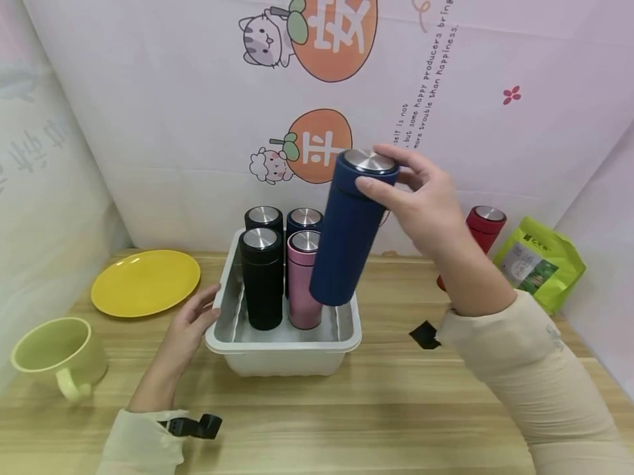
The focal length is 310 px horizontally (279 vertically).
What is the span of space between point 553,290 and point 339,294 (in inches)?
18.82

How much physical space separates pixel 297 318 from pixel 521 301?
39.9 cm

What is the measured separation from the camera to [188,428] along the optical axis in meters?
0.373

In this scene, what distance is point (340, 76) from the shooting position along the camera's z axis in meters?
0.500

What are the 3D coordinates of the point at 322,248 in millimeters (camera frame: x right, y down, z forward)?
(7, 15, 381)

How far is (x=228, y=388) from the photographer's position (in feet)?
1.647

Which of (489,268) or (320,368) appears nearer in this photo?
(489,268)

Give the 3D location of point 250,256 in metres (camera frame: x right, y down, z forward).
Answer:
(-0.102, 0.032, 0.485)

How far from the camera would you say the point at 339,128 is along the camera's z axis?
56.9cm

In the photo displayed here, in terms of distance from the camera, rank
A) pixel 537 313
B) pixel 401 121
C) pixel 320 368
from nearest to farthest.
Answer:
1. pixel 537 313
2. pixel 320 368
3. pixel 401 121

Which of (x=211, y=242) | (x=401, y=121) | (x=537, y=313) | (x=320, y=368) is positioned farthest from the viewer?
(x=211, y=242)

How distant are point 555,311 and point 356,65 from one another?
0.687m

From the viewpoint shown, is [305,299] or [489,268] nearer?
[489,268]

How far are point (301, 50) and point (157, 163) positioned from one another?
35.2cm

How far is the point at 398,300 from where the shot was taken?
27.25 inches

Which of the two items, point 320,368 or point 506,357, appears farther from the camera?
point 320,368

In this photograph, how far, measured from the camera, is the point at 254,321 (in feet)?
1.922

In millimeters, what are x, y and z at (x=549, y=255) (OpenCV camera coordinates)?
(456, 40, 602)

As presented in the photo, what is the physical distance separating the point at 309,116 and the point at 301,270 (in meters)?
0.301

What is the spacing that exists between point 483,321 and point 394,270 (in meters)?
0.498

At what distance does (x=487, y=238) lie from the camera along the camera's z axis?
0.588 m

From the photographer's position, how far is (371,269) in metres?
0.771

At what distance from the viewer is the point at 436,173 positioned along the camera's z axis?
11.06 inches
